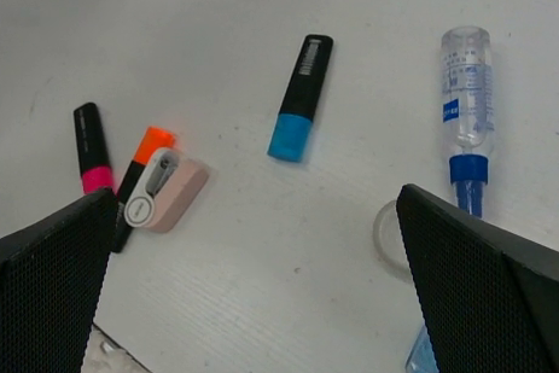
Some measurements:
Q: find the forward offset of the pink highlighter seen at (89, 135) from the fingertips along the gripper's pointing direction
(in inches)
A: 7.2 in
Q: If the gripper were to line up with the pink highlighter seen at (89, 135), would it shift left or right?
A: left
